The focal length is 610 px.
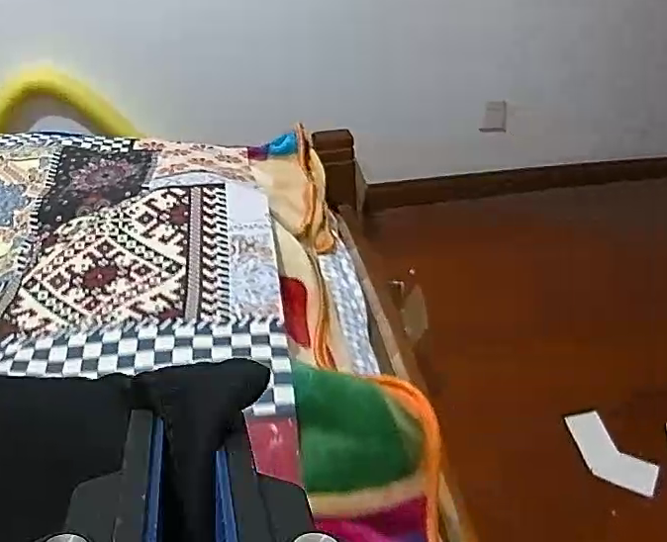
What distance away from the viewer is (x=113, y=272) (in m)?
0.552

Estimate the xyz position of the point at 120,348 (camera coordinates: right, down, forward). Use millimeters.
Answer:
(-167, 62, 461)

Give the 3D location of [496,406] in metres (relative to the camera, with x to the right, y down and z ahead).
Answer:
(0.327, 0.255, 1.158)

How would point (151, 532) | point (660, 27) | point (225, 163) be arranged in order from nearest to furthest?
point (151, 532), point (225, 163), point (660, 27)

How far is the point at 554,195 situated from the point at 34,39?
156.6 centimetres

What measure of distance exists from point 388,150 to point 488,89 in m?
0.353

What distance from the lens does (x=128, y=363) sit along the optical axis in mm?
448

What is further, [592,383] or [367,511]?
[592,383]

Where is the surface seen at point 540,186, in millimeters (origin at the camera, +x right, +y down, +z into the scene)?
(672, -264, 1876)

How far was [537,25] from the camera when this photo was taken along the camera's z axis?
1616mm

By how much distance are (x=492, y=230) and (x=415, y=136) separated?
1.118ft

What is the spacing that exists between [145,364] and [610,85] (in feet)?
5.935

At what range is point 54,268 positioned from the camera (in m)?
0.560

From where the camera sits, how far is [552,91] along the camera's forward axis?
5.713 feet

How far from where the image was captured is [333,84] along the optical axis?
159.8 cm

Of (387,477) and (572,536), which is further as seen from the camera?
(572,536)

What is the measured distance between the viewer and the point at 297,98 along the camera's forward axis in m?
1.599

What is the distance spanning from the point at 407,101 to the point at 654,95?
0.919m

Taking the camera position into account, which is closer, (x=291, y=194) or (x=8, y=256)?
(x=8, y=256)

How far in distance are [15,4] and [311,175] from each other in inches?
38.22

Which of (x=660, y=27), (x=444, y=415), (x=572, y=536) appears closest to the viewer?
(x=572, y=536)

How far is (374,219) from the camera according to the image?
68.49 inches

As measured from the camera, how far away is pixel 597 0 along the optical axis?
1606 millimetres
